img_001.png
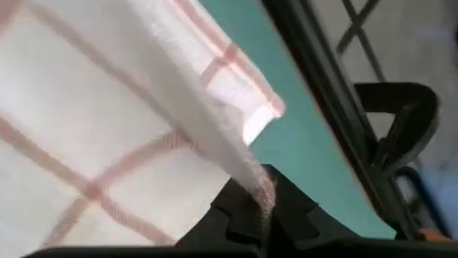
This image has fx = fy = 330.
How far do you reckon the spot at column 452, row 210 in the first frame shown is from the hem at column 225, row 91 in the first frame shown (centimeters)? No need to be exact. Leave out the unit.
364
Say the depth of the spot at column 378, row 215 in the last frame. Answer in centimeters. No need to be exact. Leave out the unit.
30
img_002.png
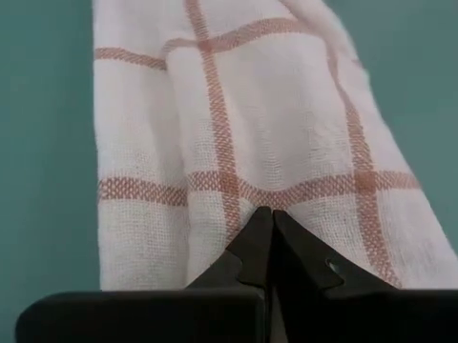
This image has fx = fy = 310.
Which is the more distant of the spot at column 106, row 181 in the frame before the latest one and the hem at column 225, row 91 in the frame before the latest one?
hem at column 225, row 91 in the frame before the latest one
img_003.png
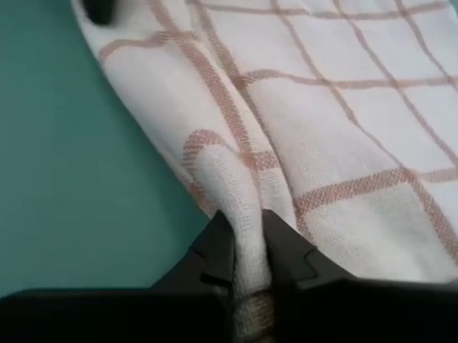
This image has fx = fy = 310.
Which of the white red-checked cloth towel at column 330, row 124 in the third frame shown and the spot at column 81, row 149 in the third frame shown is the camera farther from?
white red-checked cloth towel at column 330, row 124 in the third frame shown
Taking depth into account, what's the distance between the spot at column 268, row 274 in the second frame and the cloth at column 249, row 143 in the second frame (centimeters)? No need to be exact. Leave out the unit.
6
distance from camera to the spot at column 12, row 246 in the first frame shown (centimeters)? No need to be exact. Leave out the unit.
13
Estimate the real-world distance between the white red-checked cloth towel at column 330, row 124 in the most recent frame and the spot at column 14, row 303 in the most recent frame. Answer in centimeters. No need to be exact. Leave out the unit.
13
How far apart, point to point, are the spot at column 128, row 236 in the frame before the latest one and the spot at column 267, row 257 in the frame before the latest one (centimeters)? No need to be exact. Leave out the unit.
5
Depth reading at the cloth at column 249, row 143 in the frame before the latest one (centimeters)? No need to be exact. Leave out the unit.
12
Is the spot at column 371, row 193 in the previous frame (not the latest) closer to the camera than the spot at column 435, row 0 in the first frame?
yes
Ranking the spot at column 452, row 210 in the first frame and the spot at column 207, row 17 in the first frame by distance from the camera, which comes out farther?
spot at column 452, row 210 in the first frame
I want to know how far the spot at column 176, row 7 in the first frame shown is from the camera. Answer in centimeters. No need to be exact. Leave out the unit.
17
